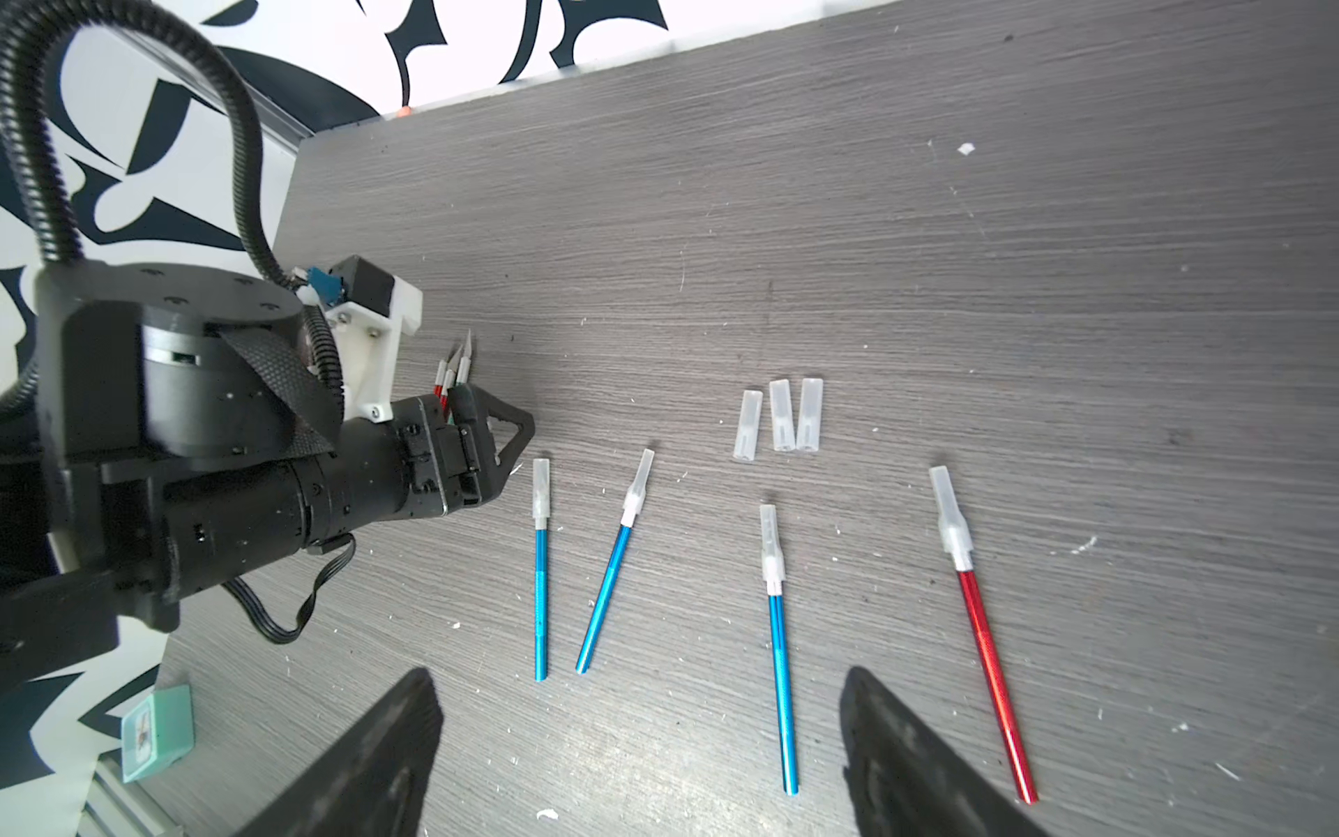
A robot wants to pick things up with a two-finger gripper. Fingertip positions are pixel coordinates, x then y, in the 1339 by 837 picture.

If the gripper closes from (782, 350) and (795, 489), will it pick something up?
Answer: Yes

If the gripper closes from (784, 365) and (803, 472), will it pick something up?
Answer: Yes

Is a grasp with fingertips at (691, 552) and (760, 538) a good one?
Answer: No

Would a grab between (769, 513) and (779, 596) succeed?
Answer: No

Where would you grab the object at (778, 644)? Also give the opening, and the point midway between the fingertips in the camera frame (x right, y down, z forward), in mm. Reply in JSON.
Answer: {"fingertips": [[750, 626], [809, 634]], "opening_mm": 34, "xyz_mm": [76, 112, 270]}

